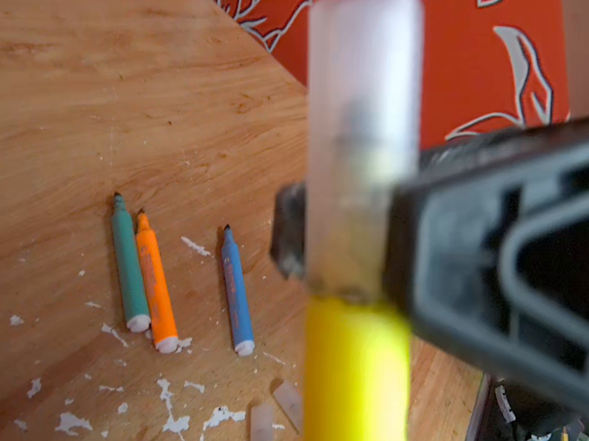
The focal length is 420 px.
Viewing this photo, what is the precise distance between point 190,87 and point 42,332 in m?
0.343

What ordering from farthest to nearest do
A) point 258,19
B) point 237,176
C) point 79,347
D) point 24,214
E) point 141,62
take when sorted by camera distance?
point 258,19 → point 141,62 → point 237,176 → point 24,214 → point 79,347

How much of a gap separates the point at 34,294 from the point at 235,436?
0.162 metres

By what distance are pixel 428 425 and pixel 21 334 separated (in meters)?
0.322

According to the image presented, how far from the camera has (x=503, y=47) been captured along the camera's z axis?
0.592m

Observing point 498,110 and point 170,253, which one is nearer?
point 170,253

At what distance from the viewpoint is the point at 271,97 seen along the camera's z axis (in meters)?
0.622

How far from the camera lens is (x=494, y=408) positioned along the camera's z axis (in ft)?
1.350

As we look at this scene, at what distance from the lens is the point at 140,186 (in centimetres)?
40.4

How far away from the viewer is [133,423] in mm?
274

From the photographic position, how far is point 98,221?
359 mm

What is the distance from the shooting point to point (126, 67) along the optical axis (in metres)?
0.510

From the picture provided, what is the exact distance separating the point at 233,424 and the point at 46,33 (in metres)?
0.429

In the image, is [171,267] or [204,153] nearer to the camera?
[171,267]

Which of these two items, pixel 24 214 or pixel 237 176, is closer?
pixel 24 214

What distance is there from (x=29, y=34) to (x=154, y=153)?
0.177 meters

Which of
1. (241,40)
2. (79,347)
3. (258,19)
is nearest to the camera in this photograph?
(79,347)

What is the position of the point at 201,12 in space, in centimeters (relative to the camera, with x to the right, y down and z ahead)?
(-14.2, -30.6, 69.4)

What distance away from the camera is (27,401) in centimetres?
25.9

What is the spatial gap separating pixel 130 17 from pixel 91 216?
1.099 ft

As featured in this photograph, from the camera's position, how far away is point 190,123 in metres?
0.498

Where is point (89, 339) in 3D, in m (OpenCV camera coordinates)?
(-0.135, 0.074, 0.296)

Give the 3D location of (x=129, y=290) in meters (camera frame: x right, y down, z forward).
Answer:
(-0.117, 0.048, 0.319)
